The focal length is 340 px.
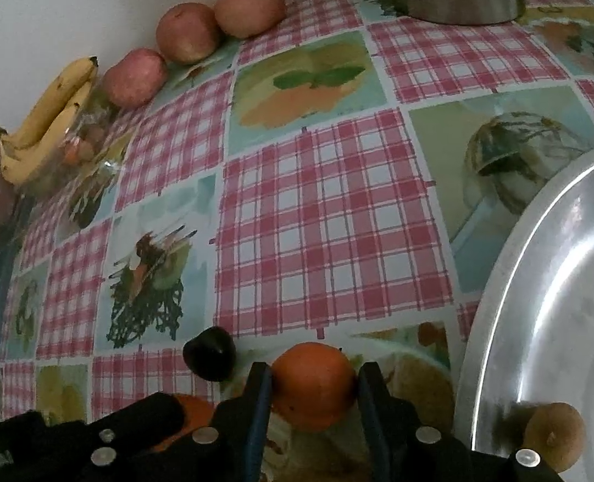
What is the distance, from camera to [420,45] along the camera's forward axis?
0.207m

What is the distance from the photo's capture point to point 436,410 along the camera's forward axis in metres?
0.114

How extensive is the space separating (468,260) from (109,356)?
23.3 cm

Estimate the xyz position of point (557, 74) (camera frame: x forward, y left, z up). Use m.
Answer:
(0.152, -0.166, 0.118)

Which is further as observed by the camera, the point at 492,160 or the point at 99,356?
the point at 99,356

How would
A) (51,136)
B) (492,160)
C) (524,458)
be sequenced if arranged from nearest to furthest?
(524,458)
(492,160)
(51,136)

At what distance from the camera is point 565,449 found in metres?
0.069

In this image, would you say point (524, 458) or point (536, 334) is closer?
point (524, 458)

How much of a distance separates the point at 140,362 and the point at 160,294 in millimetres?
46

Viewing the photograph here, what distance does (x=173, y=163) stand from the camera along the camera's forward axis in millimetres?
257

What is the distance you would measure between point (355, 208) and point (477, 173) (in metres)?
0.066

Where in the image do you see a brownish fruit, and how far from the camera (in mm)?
(555, 435), 74 mm

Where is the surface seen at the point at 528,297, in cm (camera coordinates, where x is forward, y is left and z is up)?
(10.3, -8.6, -1.8)

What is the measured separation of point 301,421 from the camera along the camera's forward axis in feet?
0.361

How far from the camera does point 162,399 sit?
0.122m

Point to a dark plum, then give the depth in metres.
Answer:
[210,352], 0.147 metres

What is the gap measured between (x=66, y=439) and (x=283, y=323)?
11.0 cm

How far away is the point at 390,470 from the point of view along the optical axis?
6.2 centimetres

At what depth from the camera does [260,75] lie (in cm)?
26.3
